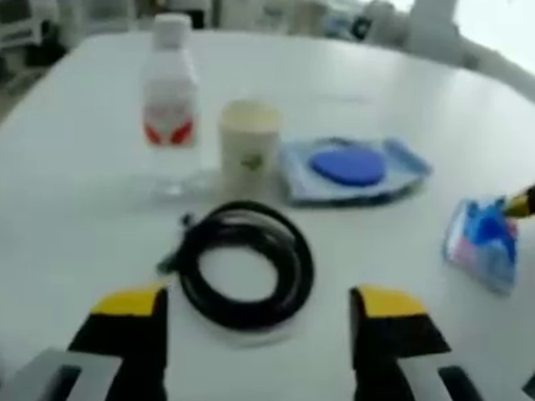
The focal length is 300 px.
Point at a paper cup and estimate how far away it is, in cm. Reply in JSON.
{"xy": [249, 122], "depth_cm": 28.4}
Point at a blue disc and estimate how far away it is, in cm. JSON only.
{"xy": [351, 166], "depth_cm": 35.9}
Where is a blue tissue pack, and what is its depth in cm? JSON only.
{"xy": [482, 238], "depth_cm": 27.0}
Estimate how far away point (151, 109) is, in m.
0.240
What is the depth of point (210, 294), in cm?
20.0
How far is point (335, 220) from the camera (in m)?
0.297
